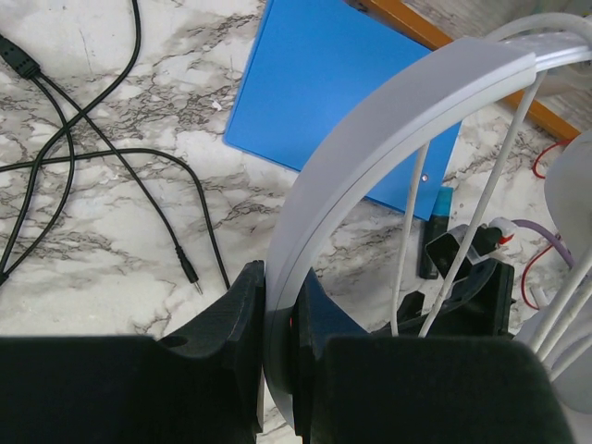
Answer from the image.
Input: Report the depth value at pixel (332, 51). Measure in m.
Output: 0.336 meters.
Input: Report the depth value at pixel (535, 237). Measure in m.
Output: 0.482 meters.
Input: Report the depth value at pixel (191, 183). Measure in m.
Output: 0.311 meters.
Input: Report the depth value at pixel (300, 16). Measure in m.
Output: 0.322 meters.
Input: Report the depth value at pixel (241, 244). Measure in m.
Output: 0.335 meters.
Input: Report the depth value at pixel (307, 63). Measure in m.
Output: 0.330 meters.
